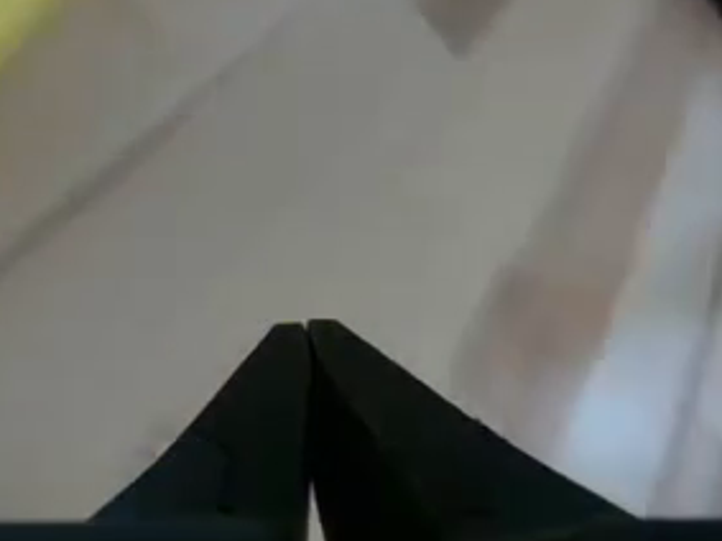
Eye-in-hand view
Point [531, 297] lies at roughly 24.4 cm from the camera.
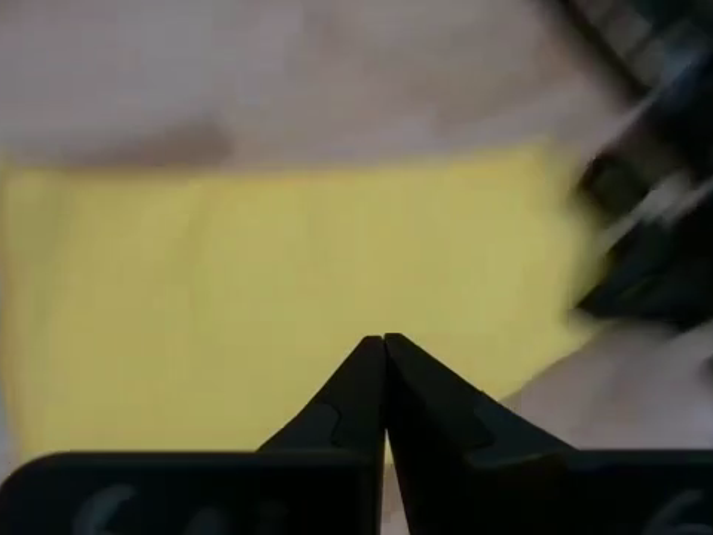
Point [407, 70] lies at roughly 36.4 cm from the camera.
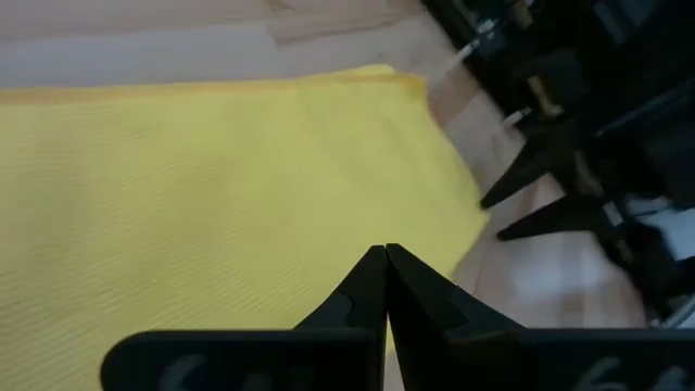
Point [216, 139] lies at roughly 15.1 cm from the camera.
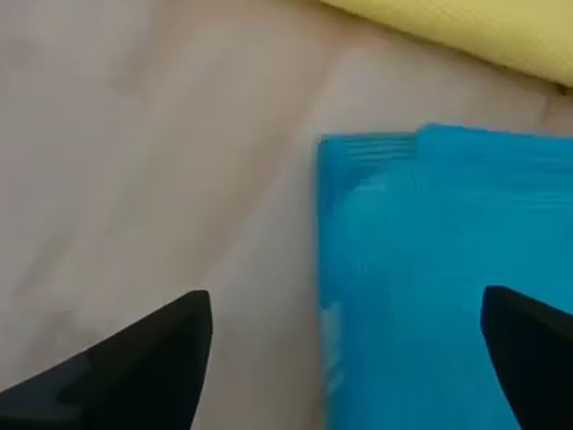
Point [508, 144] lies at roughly 15.1 cm from the camera.
